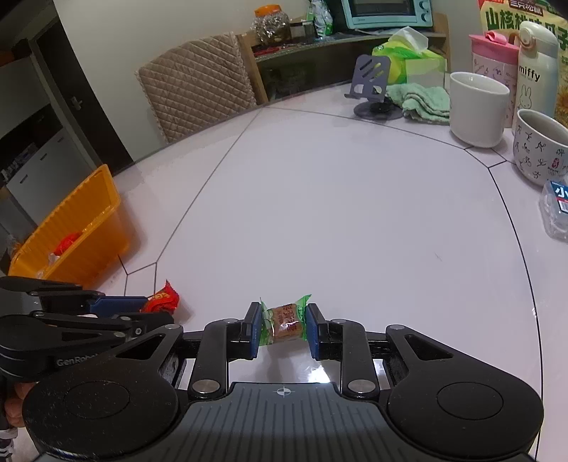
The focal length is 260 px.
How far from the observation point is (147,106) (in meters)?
1.082

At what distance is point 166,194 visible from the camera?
365mm

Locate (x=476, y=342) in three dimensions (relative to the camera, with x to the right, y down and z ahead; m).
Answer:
(0.134, 0.067, 0.139)

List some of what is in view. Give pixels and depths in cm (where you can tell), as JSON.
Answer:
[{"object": "quilted chair", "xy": [199, 95], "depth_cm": 92.3}, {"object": "patterned cup", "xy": [539, 152]}, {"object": "green-wrapped candy", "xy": [284, 323], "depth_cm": 13.7}, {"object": "phone stand", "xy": [373, 92], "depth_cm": 33.0}, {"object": "white mug", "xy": [477, 106], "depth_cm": 21.7}]

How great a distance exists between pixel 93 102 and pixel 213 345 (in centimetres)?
326.1

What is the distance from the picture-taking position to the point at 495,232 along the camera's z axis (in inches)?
7.35

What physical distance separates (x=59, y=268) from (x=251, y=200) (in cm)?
25.0

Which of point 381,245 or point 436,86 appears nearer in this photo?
point 381,245

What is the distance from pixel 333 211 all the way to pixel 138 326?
197 mm

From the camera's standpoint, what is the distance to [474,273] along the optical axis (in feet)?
0.563

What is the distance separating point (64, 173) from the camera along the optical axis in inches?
76.69

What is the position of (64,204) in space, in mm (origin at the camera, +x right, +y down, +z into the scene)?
(-387, -72, 343)

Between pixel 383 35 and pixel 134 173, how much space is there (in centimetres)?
100.8

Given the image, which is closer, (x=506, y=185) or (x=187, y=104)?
(x=506, y=185)

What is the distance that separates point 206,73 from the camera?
87.0cm

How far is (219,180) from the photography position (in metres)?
0.346

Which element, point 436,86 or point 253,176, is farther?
point 436,86

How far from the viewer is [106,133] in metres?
2.323
